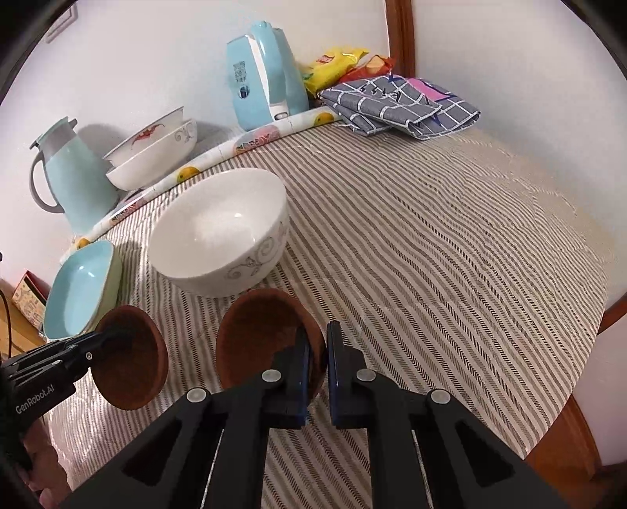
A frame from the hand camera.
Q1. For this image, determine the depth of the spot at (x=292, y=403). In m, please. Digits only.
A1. 0.068

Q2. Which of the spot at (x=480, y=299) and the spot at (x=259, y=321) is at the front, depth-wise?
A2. spot at (x=259, y=321)

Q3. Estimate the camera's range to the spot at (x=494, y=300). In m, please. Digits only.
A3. 0.158

